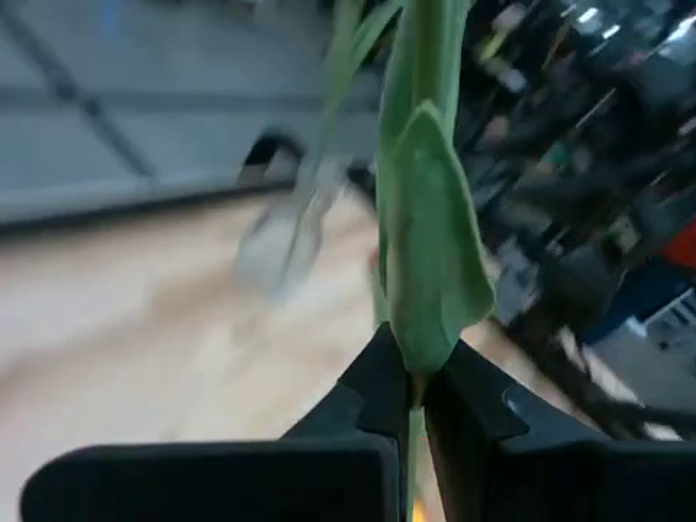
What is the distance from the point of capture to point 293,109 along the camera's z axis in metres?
3.061

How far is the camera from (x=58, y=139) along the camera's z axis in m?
1.741

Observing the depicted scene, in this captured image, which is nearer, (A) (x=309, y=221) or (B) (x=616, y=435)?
(A) (x=309, y=221)

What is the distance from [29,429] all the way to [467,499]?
309mm

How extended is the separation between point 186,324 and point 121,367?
0.067 metres

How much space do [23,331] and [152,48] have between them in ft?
9.007

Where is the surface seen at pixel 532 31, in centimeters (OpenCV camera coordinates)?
(139.4, -173.1, 346.4)

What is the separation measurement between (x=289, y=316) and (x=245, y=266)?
0.066m

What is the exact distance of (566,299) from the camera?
2.043ft

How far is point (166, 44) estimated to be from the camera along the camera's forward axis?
8.992 ft

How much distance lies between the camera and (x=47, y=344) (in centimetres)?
32.8

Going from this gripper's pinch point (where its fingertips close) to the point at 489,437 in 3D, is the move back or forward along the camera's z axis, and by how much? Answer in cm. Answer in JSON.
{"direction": "back", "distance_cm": 5.1}

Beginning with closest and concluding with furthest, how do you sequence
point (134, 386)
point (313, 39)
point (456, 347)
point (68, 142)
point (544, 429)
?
point (544, 429) < point (456, 347) < point (134, 386) < point (68, 142) < point (313, 39)

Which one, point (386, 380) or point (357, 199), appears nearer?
point (386, 380)

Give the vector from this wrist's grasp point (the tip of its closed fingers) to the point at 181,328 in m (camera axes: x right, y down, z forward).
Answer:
(-0.153, 0.036, 0.287)

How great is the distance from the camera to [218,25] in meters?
3.404

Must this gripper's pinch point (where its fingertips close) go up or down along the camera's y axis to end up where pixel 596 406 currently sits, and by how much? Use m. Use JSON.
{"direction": "down", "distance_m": 0.184}

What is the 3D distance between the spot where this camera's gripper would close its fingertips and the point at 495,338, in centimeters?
58.2

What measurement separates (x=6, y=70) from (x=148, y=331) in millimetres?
2026

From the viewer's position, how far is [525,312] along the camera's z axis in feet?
2.217

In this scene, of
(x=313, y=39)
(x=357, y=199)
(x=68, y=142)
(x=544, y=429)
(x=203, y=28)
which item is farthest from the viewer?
(x=313, y=39)

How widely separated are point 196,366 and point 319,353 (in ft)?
0.405

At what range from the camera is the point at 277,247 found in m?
0.439

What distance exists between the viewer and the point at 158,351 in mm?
369

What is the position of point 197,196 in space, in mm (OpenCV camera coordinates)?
(-160, -69, 512)

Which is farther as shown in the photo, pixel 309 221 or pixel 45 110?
pixel 45 110

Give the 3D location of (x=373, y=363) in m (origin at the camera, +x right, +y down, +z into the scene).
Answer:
(0.005, 0.018, 0.083)
